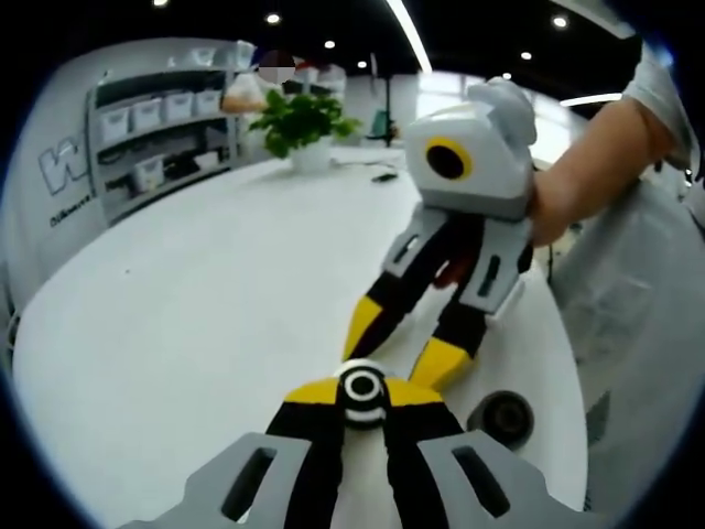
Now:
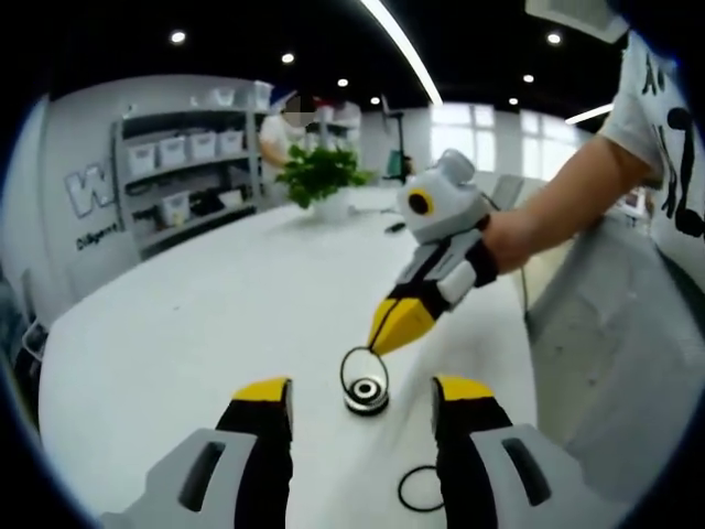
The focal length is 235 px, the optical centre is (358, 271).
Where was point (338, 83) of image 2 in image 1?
[325, 44]
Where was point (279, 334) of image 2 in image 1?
[237, 297]
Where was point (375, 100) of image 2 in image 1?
[362, 64]
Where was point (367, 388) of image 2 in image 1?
[367, 383]
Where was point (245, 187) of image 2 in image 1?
[221, 149]
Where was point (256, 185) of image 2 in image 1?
[233, 146]
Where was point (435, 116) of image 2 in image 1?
[423, 83]
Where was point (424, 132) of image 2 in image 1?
[411, 99]
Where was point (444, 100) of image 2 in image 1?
[434, 69]
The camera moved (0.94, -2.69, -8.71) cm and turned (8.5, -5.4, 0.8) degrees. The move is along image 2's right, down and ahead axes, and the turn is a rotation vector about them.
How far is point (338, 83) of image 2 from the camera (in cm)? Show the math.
Match in image 1: (325, 44)
Lens distortion: too large to triangulate
Depth: about 345.5 cm
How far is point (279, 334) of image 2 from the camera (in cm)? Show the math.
Match in image 1: (237, 297)
Lens distortion: too large to triangulate
Depth: about 30.2 cm
